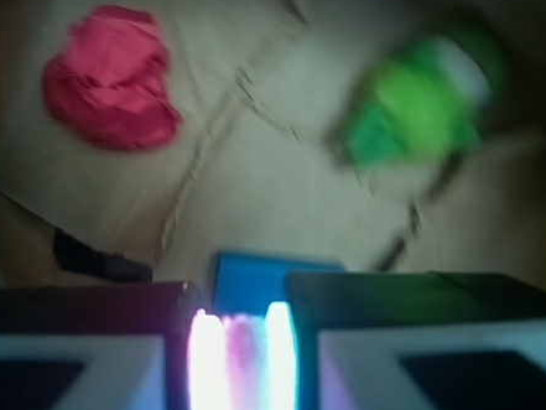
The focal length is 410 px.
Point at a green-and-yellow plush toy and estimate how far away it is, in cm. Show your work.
Position in the image: (412, 104)
Edge pixels: (334, 128), (504, 71)
Size in pixels = sqrt((504 - 334)^2 + (128 - 71)^2) = 179 px
Physical size ≈ 7.2 cm
Distance = focal length * physical size / size in pixels = 410 * 7.2 / 179 = 16.5 cm
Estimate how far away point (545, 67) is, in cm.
17.8
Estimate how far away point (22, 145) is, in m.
0.184
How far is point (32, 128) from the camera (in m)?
0.184
